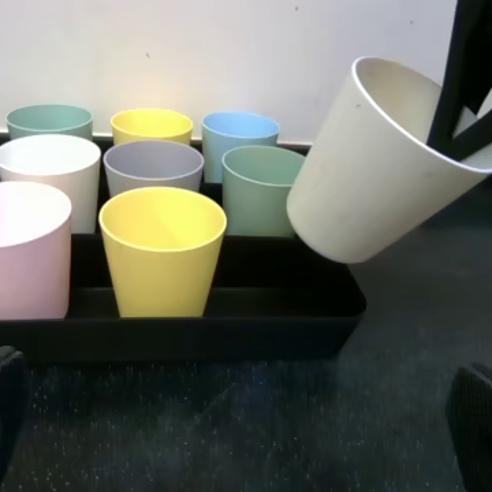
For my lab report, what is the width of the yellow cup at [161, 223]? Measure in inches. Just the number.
2.6
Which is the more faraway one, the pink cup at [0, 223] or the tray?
tray
